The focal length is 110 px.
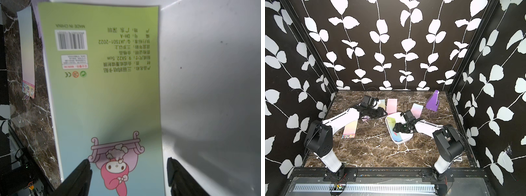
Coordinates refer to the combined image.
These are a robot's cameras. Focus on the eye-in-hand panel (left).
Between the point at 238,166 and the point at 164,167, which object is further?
the point at 164,167

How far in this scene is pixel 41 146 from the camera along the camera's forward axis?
0.305 meters

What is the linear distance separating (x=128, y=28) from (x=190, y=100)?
78 mm

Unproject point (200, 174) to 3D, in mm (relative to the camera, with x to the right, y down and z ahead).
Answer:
(62, 63, 96)

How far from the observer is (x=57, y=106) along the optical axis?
0.276ft

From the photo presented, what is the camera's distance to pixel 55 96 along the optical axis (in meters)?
0.083

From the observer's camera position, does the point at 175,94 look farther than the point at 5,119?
No

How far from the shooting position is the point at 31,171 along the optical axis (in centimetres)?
33.9

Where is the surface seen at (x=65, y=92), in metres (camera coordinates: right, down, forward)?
(-0.051, -0.004, 0.085)

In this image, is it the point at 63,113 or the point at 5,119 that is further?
the point at 5,119

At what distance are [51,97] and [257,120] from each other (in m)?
0.147

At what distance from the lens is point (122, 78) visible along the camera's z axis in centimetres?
9.6

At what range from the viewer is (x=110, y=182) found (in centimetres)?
9.8

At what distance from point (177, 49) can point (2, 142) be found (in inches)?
32.02

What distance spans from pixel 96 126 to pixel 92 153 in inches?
0.86

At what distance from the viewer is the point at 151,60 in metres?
0.103

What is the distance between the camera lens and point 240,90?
0.078m
